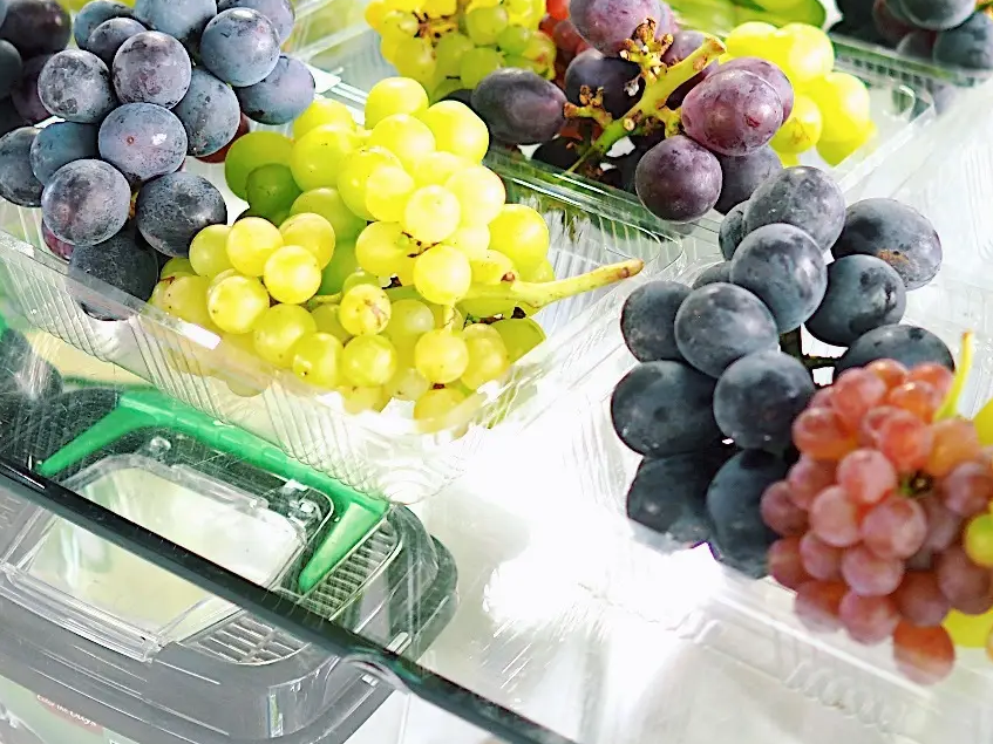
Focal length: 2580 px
depth check: the bunch of green grapes at 378,259 vs the bunch of red grapes at 886,514, which is farther bunch of green grapes
Depth of pixel 160,171 from the viewer in inches? Roughly is fine. Digits only. 30
what is distance between the bunch of red grapes at 886,514 and the bunch of green grapes at 378,259
Give it in inches. Roughly is fine. Digits only. 7
